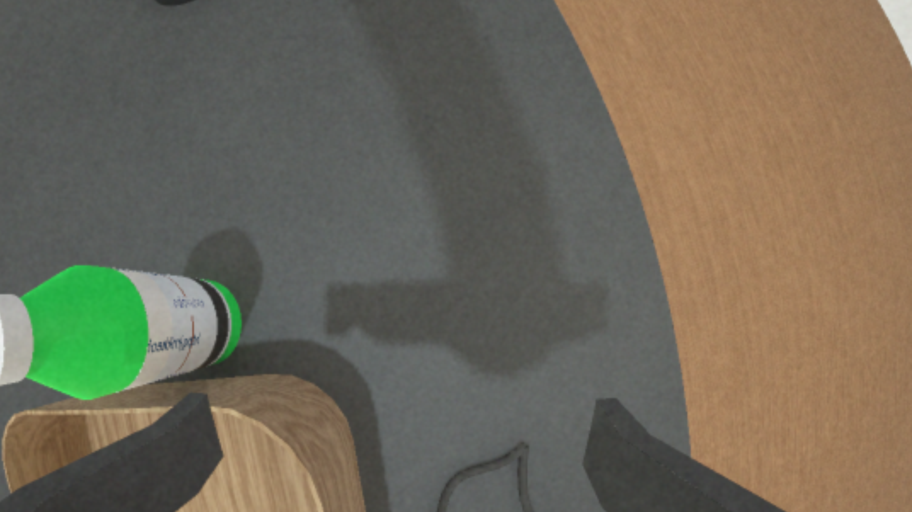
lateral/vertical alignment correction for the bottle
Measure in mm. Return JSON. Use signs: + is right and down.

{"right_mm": -110, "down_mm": -18}

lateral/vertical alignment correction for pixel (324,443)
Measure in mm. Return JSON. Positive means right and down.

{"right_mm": -42, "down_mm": 57}

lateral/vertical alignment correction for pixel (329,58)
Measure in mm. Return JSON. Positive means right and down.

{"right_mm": -62, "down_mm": -150}

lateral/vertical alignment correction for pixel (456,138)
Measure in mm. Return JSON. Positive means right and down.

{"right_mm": 23, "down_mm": -89}

